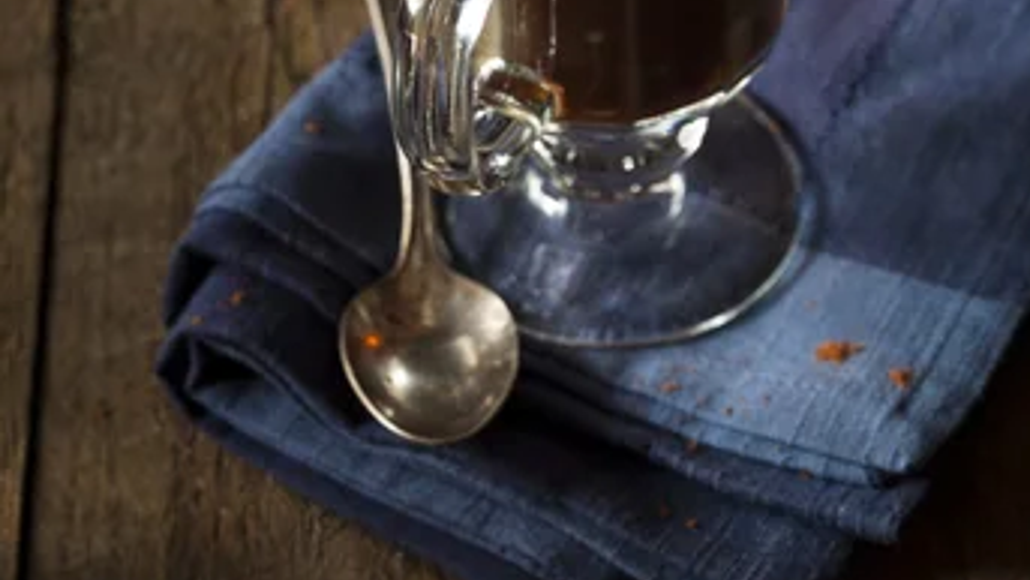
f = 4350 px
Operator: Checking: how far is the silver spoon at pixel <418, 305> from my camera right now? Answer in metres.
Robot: about 0.800 m
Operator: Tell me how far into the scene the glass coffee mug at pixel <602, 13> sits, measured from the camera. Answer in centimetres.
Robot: about 77.5 cm
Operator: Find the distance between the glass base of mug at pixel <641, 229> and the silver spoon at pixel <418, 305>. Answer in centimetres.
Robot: about 5.8 cm
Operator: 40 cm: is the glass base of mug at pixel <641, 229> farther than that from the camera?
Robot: yep
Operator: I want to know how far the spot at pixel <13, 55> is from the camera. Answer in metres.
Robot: about 0.866 m
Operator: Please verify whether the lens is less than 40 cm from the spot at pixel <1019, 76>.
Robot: nope
